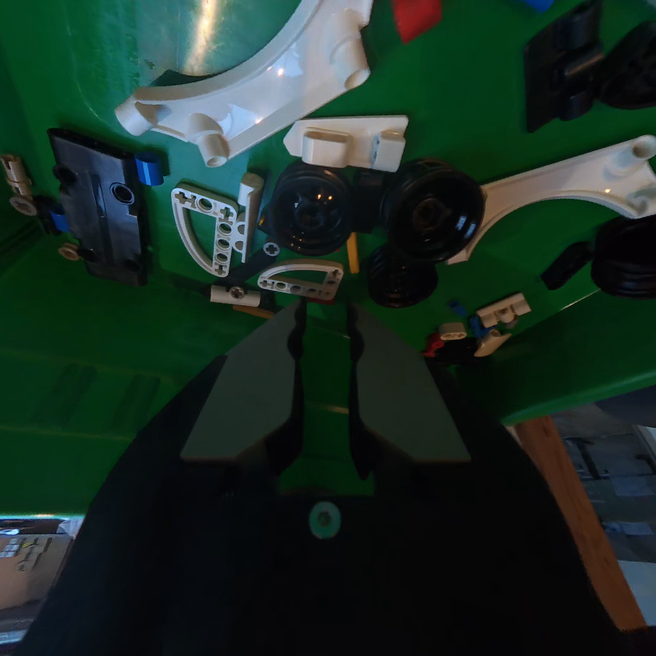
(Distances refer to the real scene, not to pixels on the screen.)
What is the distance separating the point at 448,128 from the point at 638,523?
4.380 m

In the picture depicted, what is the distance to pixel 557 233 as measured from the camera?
0.120 meters

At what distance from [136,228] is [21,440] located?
0.275 feet

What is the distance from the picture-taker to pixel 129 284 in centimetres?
12.6

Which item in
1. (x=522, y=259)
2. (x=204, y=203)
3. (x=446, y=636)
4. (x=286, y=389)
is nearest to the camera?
(x=446, y=636)

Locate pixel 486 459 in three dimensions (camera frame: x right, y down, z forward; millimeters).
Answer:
(36, 30, 64)

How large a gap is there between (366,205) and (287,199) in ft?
0.095

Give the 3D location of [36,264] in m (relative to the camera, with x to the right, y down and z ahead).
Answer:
(-0.126, -0.027, 0.119)

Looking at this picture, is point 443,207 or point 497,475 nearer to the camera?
point 497,475

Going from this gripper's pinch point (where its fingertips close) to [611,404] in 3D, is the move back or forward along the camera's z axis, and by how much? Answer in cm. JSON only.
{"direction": "forward", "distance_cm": 21.0}

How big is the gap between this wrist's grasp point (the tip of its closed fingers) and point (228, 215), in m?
0.065

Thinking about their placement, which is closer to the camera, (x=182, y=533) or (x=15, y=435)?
(x=182, y=533)

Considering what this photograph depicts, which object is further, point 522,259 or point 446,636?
point 522,259

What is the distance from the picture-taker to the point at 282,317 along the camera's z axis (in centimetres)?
11.4

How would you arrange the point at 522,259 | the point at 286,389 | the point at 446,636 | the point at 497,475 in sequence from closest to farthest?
1. the point at 446,636
2. the point at 497,475
3. the point at 286,389
4. the point at 522,259

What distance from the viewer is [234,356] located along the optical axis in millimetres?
94

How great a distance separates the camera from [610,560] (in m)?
0.539

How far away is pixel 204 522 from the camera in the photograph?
0.049 meters

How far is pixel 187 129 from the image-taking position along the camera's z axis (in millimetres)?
84

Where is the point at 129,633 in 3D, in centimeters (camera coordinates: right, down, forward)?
(-2.8, 4.2, 3.8)

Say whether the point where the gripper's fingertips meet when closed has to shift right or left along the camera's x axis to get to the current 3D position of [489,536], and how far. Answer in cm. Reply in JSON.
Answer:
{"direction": "right", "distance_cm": 2.8}

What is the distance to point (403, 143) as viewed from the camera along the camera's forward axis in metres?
0.085

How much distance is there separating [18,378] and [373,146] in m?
0.150

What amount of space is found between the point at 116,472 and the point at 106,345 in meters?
0.079

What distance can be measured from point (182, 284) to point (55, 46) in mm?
87

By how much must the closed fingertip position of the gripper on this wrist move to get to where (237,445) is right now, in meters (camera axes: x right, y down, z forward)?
(-0.022, 0.043, -0.086)

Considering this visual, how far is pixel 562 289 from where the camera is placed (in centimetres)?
14.9
